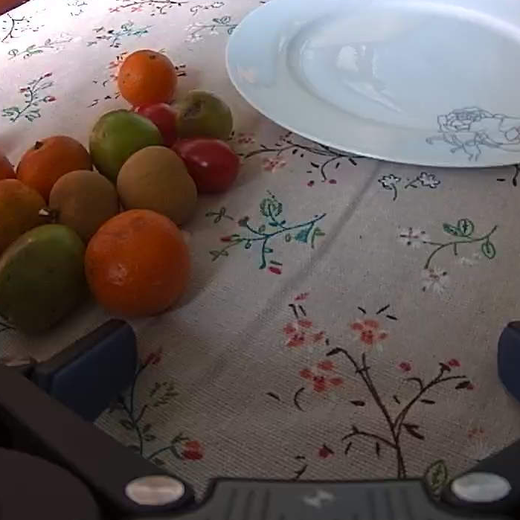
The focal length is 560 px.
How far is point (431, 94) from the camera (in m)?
0.26
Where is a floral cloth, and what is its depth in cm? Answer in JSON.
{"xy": [330, 340], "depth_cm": 15.7}
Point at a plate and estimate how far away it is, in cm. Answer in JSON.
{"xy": [429, 71], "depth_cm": 27.7}
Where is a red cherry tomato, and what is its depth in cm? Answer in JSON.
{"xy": [210, 158], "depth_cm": 20.5}
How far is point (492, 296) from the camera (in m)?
0.17
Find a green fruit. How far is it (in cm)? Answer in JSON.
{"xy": [36, 280], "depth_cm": 15.0}
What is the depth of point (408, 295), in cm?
17.2
